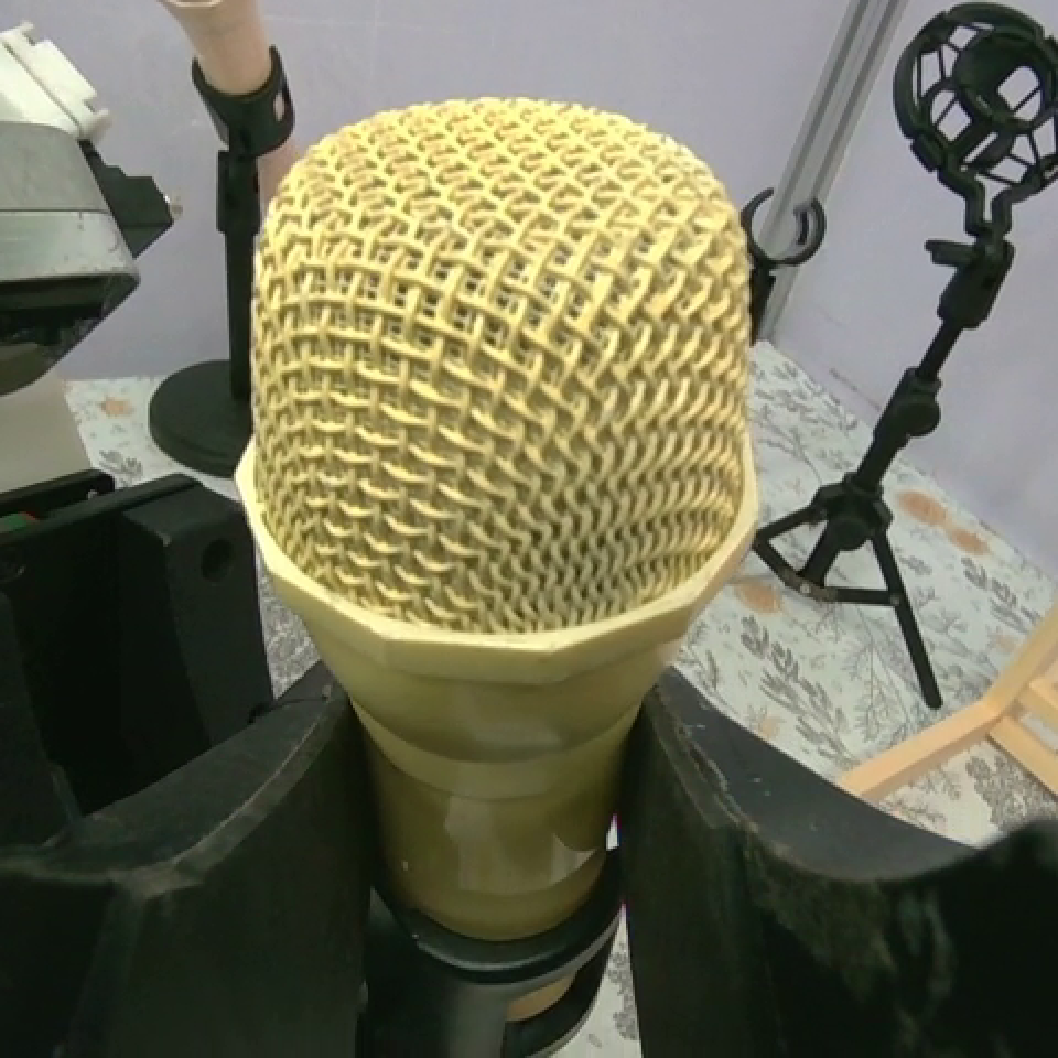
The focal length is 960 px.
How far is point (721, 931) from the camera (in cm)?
6.6
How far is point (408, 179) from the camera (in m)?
0.074
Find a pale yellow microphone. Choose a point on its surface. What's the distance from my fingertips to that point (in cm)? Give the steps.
Where the fingertips would meet: pixel (497, 657), depth ≈ 14.9 cm
Pale yellow microphone: pixel (497, 474), depth ≈ 7.4 cm
Ahead = object depth - fingertip depth = 7.4 - 14.9 = -7.5 cm
Right of the fingertips ≈ 0.0 cm
Down from the fingertips ≈ -2.3 cm
Distance = √(ahead² + right² + down²) = √((-7.5)² + 0.0² + (-2.3)²) = 7.8 cm
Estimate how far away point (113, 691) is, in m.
0.165
